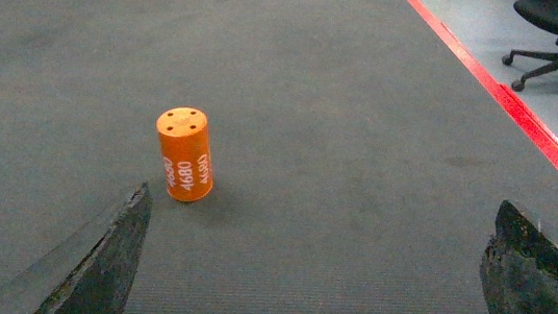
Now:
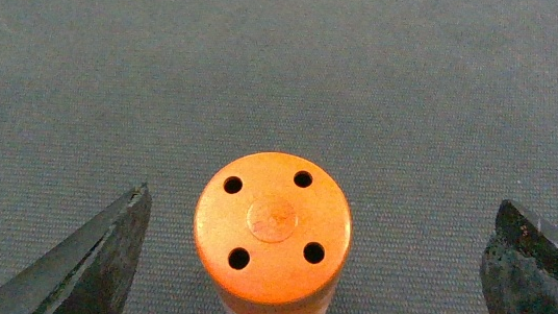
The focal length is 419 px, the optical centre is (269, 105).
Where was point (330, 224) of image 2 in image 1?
[199, 121]
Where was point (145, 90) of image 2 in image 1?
[135, 120]
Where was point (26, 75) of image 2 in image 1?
[74, 115]
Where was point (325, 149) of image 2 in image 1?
[219, 139]
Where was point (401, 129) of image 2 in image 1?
[257, 132]
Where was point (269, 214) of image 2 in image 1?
[180, 119]
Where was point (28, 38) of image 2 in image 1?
[73, 101]
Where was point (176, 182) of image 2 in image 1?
[149, 151]
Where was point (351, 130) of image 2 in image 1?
[233, 133]
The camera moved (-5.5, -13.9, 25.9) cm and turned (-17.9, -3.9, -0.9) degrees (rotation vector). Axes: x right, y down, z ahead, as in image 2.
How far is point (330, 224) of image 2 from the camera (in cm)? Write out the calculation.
Match in image 1: (199, 121)
Lens distortion: small
With the camera's turn undone = (199, 121) rotated by (17.9, 3.9, 0.9) degrees = (227, -13)
Shift in y = -13 - 224 = -237 px
Pixels from centre = -13 - 105 = -118 px
Depth = (focal length * move down - pixels from centre * move ahead) / shift = (419 * (-13.9) - (-118) * 25.9) / (-237) = (-5824.1 - (-3056.2)) / (-237) = -2767.9 / (-237) = 11.7 cm
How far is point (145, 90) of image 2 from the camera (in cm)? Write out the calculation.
Match in image 1: (135, 120)
Lens distortion: small
With the camera's turn undone = (135, 120) rotated by (17.9, 3.9, 0.9) degrees = (162, -15)
Shift in y = -15 - 90 = -105 px
Pixels from centre = -15 - 105 = -120 px
Depth = (focal length * move down - pixels from centre * move ahead) / shift = (419 * (-13.9) - (-120) * 25.9) / (-105) = (-5824.1 - (-3108)) / (-105) = -2716.1 / (-105) = 25.9 cm
